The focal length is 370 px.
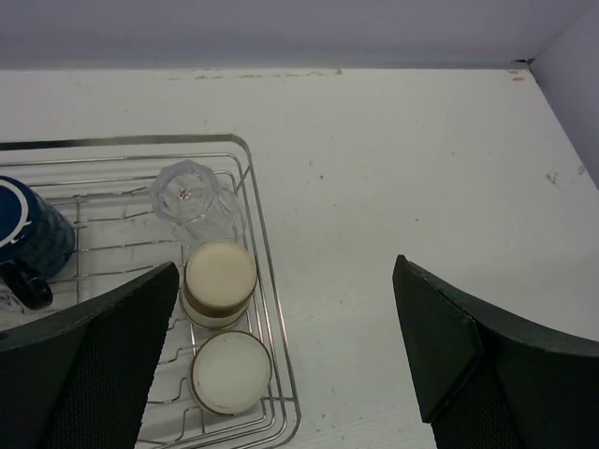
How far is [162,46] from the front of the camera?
21.44 inches

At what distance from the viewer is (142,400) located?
121mm

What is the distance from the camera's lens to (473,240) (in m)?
0.556

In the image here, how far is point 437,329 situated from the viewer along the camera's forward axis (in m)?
0.100

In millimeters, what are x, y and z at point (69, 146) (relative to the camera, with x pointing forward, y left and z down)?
(357, 233, -80)

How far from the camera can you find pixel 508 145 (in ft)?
2.175

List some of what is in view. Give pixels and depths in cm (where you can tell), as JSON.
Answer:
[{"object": "clear tumbler", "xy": [188, 194]}, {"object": "dark blue mug", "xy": [28, 229], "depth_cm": 31.1}]

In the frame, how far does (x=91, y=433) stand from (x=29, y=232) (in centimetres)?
29.0

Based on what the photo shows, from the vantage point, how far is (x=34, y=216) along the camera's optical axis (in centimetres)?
31.6

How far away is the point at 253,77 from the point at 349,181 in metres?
0.230

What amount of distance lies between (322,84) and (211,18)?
0.196 metres

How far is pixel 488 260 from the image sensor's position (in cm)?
54.9

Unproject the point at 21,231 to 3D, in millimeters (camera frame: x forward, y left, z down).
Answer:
(307, 242, 3)

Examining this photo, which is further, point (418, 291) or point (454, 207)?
point (454, 207)

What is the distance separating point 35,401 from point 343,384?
0.398m

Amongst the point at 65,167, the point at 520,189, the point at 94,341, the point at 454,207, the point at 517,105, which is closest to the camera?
the point at 94,341

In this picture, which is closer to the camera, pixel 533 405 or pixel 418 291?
pixel 533 405

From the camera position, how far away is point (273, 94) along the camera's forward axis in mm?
578
